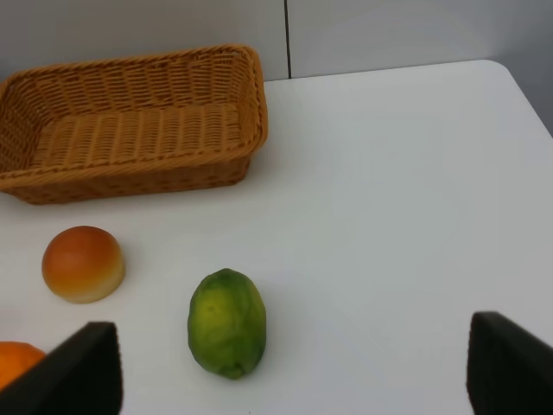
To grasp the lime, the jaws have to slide left.
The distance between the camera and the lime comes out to 36.9 cm.
